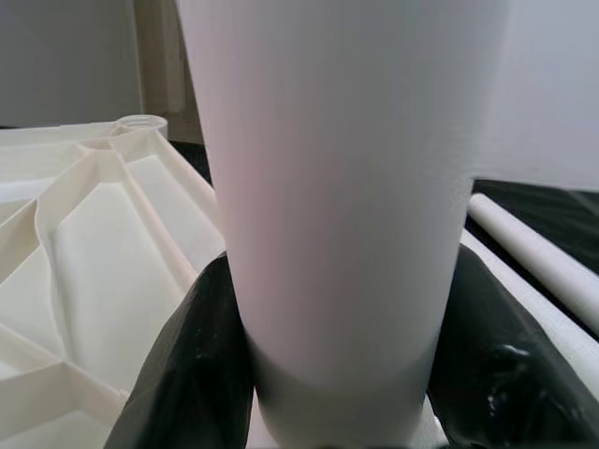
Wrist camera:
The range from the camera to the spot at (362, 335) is 5.5 cm.
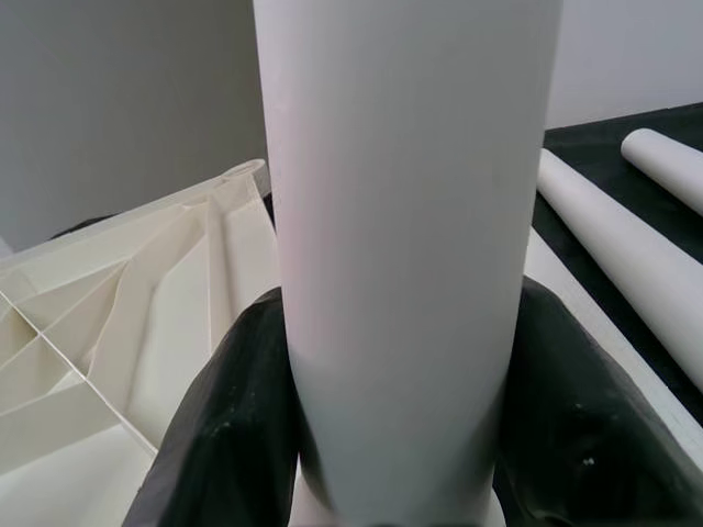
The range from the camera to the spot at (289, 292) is 6.4 cm.
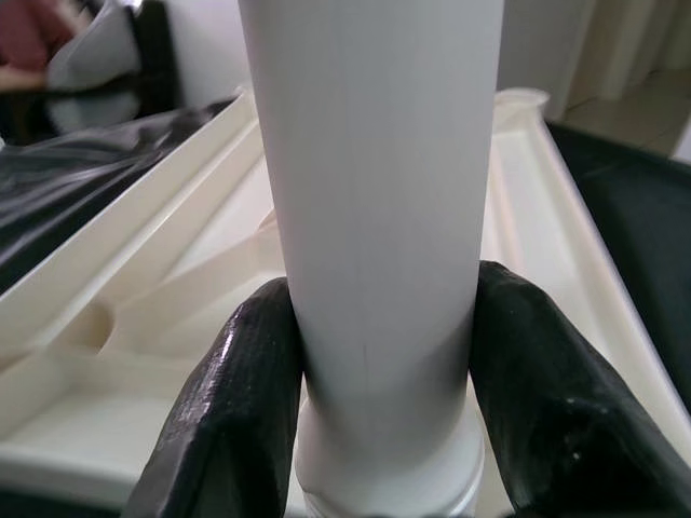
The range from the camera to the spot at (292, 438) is 7.4 cm.
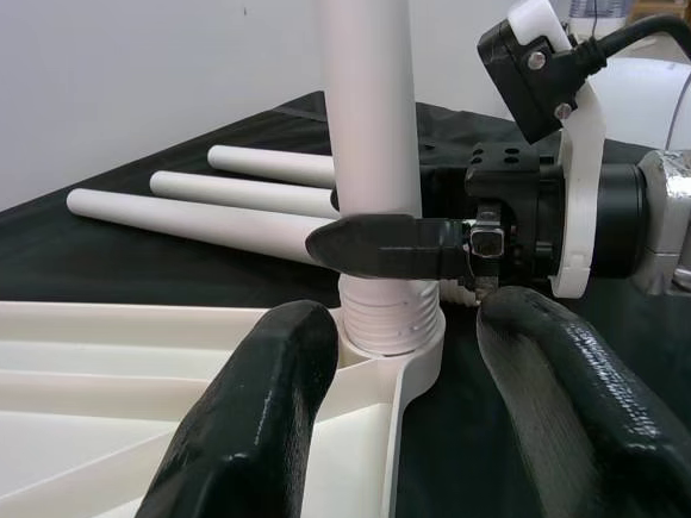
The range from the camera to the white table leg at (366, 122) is 18.9 cm.
